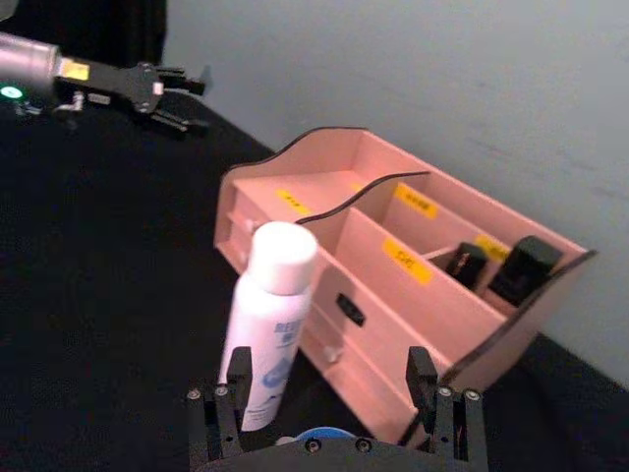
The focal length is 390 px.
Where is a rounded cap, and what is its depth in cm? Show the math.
Position in the image: (280, 267)
Opposite edges: (275, 293), (288, 223)
Apparent size = sqrt((288 - 275)^2 + (293 - 223)^2) = 71 px
Actual size ≈ 3.8 cm
Distance from the camera = focal length * actual size / apparent size = 390 * 3.8 / 71 = 20.9 cm
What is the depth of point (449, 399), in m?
0.136
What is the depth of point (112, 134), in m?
0.617
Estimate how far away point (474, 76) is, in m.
0.442
